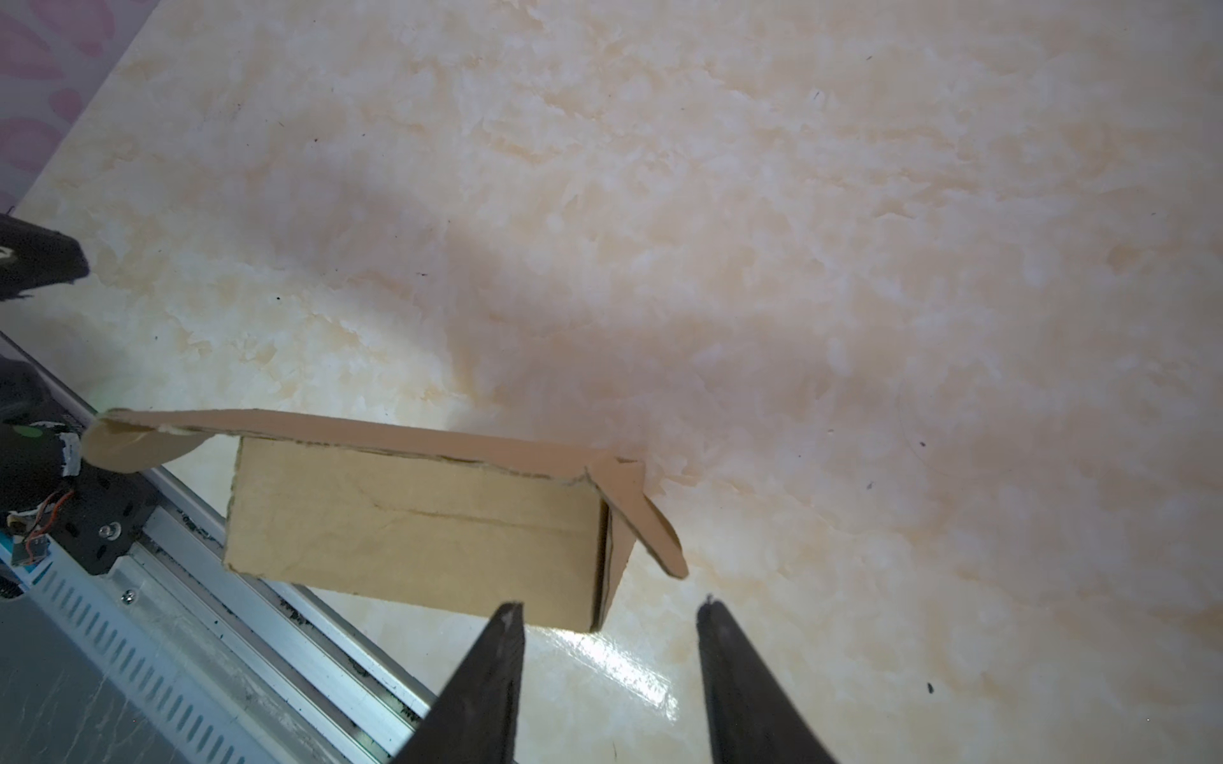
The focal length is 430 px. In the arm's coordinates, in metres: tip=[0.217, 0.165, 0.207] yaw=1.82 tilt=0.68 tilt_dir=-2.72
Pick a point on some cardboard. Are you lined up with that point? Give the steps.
Cardboard: at (452, 521)
Going straight down, the gripper lands at: (649, 527)
Gap right in the picture ≈ -0.063 m
Gap up in the picture ≈ 0.016 m
Picture right, in the arm's axes = (cos(yaw), sin(yaw)) = (cos(1.82), sin(1.82)) = (-0.247, 0.969)
Picture up, in the arm's axes = (-sin(yaw), cos(yaw)) = (-0.969, -0.247)
Move = gap right × picture right + gap up × picture up = -0.063 × (-0.247, 0.969) + 0.016 × (-0.969, -0.247) = (0.000, -0.065) m
New position = tip + move = (0.217, 0.165) + (0.000, -0.065) = (0.217, 0.100) m
Length of the move = √(0.000² + (-0.065)²) = 0.065 m
Lined up (within 0.02 m)? 0.065 ≥ 0.02, so no
